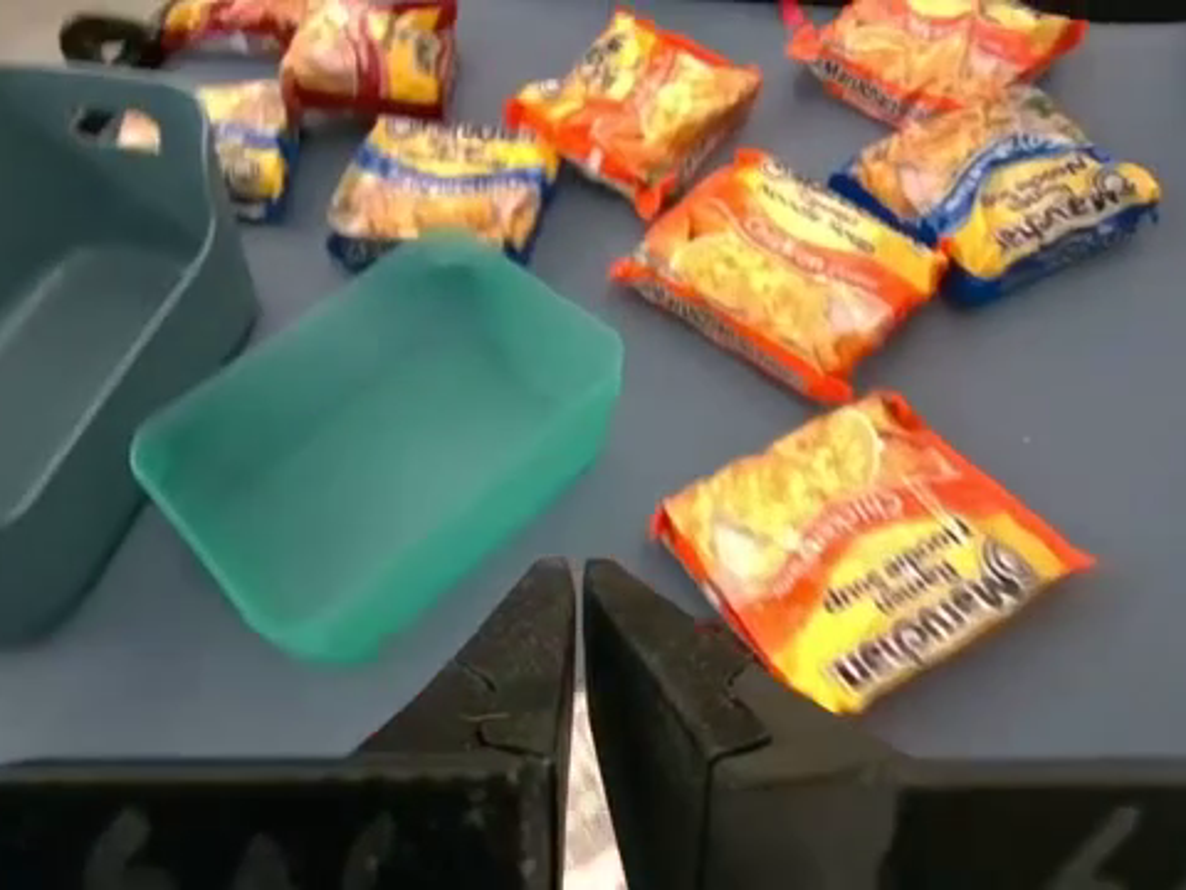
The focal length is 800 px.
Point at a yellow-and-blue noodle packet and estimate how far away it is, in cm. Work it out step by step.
Location: (460, 176)
Edge pixels: (336, 189), (545, 205)
Span in the image = sqrt((545 - 336)^2 + (205 - 189)^2) = 210 px
Actual span: about 12.2 cm
Depth = focal length * actual span / span in the image = 800 * 12.2 / 210 = 46.5 cm
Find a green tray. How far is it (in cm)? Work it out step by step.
Location: (366, 453)
Edge pixels: (304, 320), (491, 550)
Span in the image = sqrt((491 - 304)^2 + (550 - 320)^2) = 296 px
Actual span: about 13.4 cm
Depth = focal length * actual span / span in the image = 800 * 13.4 / 296 = 36.2 cm
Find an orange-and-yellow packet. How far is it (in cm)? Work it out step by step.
Location: (861, 552)
Edge pixels: (798, 430), (945, 659)
Span in the image = sqrt((945 - 798)^2 + (659 - 430)^2) = 272 px
Actual span: about 10.7 cm
Depth = focal length * actual span / span in the image = 800 * 10.7 / 272 = 31.5 cm
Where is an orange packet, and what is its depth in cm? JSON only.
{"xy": [653, 97], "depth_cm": 46.7}
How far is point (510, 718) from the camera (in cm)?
6.4
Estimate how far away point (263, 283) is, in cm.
47.2
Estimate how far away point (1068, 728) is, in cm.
29.6
